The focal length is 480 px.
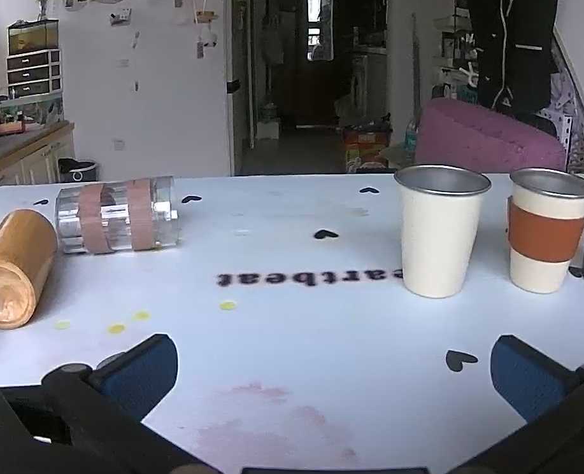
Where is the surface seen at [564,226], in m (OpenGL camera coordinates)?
(0.222, 0.008, -0.344)

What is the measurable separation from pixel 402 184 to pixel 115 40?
2746 millimetres

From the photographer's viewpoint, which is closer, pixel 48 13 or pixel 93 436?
pixel 93 436

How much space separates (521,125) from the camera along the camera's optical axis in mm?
1009

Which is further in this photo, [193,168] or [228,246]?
[193,168]

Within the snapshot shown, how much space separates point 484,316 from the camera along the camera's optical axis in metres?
0.357

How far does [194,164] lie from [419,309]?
267.7cm

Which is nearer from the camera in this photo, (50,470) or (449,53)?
(50,470)

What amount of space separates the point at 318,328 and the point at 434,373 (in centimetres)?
9.5

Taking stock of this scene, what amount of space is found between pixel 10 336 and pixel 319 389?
254 mm

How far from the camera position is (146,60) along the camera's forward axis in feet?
8.623

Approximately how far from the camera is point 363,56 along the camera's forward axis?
3.749 meters

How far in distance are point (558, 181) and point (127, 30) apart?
108.71 inches

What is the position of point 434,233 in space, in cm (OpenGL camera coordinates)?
(11.0, 0.3, -35.8)

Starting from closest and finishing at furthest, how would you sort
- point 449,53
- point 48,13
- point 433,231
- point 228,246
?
point 433,231, point 228,246, point 449,53, point 48,13

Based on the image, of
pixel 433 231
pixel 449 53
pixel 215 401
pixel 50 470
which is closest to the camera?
pixel 50 470

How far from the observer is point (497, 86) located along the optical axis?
115.5 centimetres

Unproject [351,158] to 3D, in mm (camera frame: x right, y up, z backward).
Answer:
(366, 492, -2928)

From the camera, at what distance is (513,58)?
3.389 feet

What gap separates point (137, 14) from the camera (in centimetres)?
251.1

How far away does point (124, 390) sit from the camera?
109mm

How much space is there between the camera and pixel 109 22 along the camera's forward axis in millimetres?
2522

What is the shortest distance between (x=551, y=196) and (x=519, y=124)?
2.643 ft
